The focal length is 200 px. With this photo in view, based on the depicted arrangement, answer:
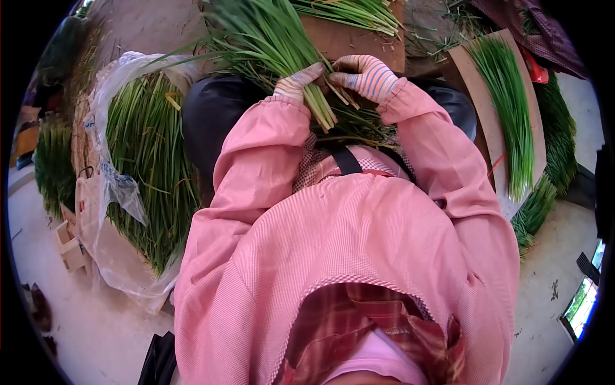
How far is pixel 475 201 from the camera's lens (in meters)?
0.184

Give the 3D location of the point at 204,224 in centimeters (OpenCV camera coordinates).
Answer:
(-15.0, 4.1, 24.9)

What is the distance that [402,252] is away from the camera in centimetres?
16.7

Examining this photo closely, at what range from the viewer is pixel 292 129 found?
27.0cm

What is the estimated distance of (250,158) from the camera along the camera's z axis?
0.890 feet

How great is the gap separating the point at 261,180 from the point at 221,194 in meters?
0.063

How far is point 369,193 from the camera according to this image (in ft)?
0.666

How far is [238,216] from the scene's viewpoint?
263mm

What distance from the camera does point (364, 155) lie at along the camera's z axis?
312mm

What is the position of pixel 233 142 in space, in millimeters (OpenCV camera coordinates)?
(-108, -75, 256)

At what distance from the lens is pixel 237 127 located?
0.267 meters

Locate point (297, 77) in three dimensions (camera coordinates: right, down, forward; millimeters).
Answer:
(-19, -175, 254)

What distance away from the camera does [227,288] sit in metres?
0.137

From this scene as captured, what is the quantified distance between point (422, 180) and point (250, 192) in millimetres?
271
